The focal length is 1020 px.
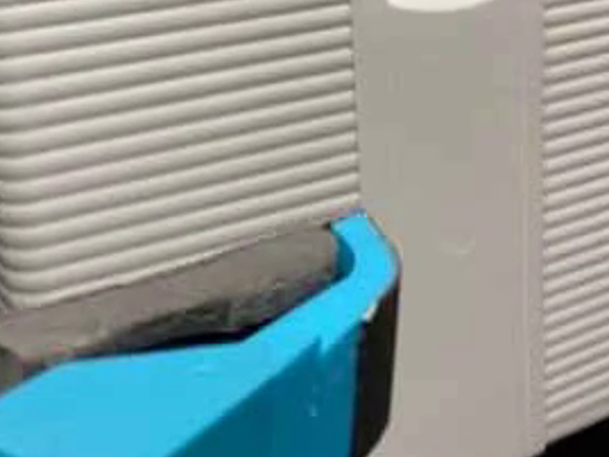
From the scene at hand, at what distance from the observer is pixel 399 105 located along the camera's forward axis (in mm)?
309

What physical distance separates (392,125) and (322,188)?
29 mm

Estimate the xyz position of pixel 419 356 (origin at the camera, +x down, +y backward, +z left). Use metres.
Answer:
(0.040, -0.337, -0.036)

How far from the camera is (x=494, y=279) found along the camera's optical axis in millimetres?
344

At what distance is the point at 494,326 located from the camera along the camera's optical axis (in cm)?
34.9

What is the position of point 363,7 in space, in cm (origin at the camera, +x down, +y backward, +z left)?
(-6.4, -29.6, -1.7)

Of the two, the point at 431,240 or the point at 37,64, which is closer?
the point at 37,64

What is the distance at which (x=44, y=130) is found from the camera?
265mm

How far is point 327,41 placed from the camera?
0.963ft

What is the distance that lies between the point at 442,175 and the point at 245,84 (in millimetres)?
75

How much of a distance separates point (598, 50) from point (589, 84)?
0.46 inches

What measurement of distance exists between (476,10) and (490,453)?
0.150 m

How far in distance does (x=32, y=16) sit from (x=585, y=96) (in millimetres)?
187

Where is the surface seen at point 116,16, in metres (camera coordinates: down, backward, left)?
(-0.056, -0.263, 0.050)

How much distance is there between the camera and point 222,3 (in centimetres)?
27.5

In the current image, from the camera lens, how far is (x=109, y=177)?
27.4 centimetres

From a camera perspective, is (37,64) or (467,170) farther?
(467,170)

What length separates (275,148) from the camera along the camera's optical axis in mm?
294

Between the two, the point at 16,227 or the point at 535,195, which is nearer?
the point at 16,227

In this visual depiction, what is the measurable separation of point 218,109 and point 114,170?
3.4 cm

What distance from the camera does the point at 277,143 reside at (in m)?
0.294
